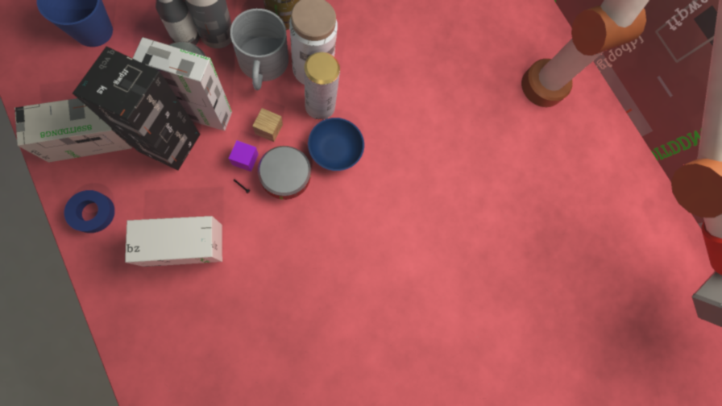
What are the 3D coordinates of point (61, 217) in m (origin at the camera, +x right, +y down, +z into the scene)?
(-0.467, 0.022, 0.662)

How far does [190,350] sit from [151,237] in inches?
7.21

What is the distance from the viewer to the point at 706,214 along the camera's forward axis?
48.4 centimetres

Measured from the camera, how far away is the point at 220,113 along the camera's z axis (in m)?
0.68

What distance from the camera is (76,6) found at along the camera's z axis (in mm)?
717

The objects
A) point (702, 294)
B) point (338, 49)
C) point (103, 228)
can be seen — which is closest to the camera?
point (702, 294)

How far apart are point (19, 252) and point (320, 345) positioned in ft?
3.97

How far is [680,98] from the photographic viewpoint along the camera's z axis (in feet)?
2.36

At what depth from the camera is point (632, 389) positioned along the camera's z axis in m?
0.71

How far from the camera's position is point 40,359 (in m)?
1.27

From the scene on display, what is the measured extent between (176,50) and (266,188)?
23.2cm

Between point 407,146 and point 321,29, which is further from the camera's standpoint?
point 407,146

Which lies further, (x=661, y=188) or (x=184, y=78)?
(x=661, y=188)

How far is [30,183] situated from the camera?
54.42 inches

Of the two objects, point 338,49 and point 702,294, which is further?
point 338,49

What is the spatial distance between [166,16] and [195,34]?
0.07 meters

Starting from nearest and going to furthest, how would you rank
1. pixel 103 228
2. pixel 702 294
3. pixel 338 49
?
1. pixel 702 294
2. pixel 103 228
3. pixel 338 49

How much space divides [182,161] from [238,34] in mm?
235

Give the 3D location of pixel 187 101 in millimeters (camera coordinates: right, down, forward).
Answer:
(-261, -153, 640)

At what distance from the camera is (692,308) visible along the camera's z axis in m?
0.75

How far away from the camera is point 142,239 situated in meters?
0.60

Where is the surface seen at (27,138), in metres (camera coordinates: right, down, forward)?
(-0.477, -0.093, 0.609)

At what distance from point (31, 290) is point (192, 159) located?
1012 mm
